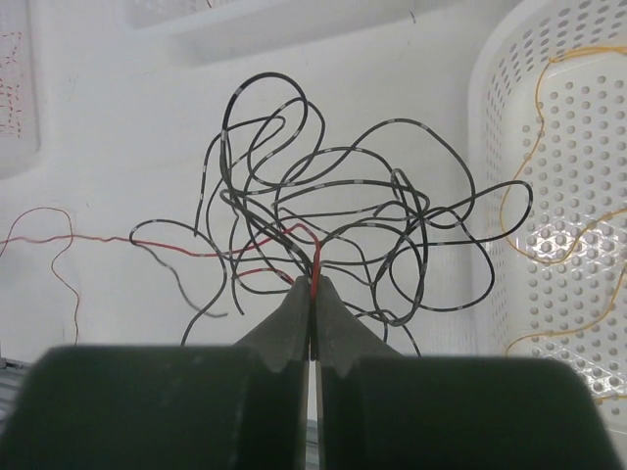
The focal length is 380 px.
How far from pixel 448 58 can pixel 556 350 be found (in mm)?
282

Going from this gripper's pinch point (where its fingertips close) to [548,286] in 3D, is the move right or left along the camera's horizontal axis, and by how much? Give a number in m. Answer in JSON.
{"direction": "right", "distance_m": 0.196}

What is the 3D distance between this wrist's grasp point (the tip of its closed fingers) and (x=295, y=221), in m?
0.293

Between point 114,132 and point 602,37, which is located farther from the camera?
point 114,132

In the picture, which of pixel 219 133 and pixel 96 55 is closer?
pixel 219 133

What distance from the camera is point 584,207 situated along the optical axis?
0.989 feet

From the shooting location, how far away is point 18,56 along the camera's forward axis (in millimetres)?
620

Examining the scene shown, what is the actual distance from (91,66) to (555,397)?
727mm

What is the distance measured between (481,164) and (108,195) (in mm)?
535

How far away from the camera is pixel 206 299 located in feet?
1.634

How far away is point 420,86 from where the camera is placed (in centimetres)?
37.6

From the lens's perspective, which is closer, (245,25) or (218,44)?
(245,25)

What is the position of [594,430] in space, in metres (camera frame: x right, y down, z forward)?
(0.021, 0.015, 0.028)

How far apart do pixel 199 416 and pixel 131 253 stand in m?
0.590

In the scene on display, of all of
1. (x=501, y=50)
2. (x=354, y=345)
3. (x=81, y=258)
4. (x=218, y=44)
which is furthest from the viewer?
(x=81, y=258)

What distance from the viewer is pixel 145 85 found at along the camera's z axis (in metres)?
0.539

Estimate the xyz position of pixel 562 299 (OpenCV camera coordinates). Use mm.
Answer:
(205, 53, 310)

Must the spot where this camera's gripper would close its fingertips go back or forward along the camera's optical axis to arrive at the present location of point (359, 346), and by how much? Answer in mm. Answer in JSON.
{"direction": "back", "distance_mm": 73}

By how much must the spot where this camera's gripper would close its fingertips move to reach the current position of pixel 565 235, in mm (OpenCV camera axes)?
(206, -18, 158)

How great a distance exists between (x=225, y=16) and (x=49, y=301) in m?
0.572

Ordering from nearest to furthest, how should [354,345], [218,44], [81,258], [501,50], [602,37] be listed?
[354,345]
[501,50]
[602,37]
[218,44]
[81,258]

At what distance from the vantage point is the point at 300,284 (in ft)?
0.407

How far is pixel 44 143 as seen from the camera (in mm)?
642

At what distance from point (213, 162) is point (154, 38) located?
6.00 inches

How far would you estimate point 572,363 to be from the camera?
12.15 inches

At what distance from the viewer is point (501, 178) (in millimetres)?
320

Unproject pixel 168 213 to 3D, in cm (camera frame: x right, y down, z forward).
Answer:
(-20.4, -3.1, 52.5)
